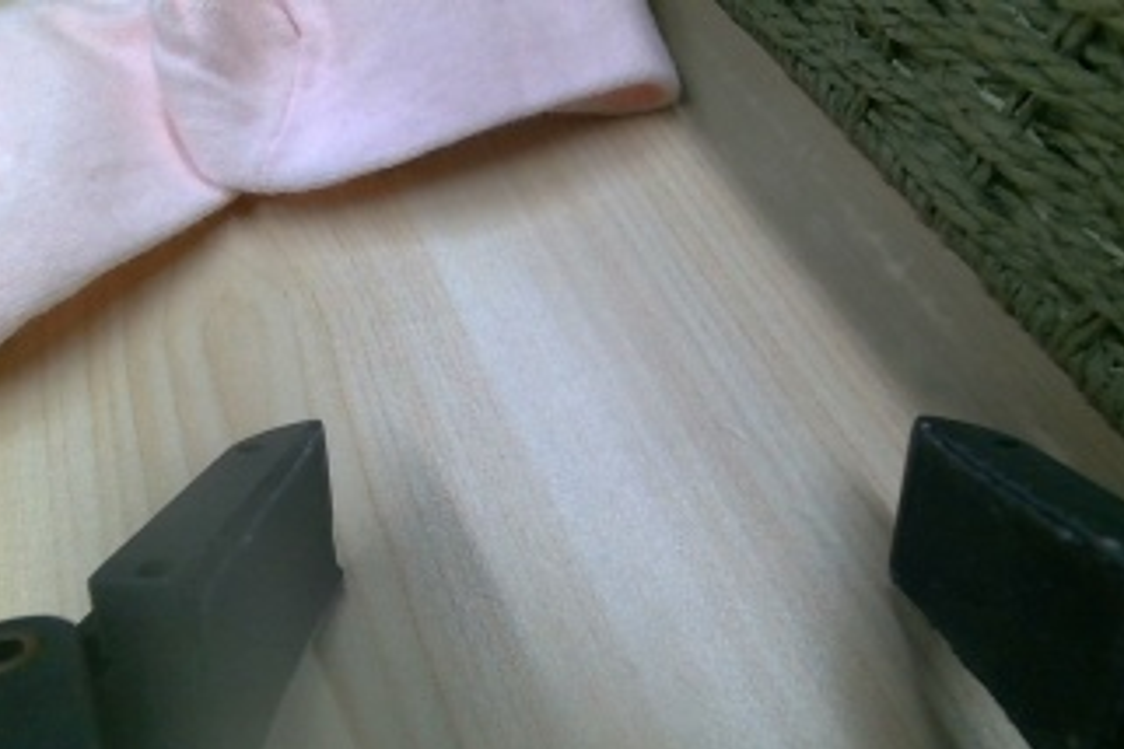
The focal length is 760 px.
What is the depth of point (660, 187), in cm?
13.5
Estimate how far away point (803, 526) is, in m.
0.104
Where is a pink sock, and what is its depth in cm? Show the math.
Pixel: (320, 89)
Endpoints: (166, 96), (674, 96)
Apparent size = 674 - 166 = 508 px
True size: about 8.8 cm
Distance = focal length * true size / apparent size = 760 * 8.8 / 508 = 13.2 cm
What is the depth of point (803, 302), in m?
0.122
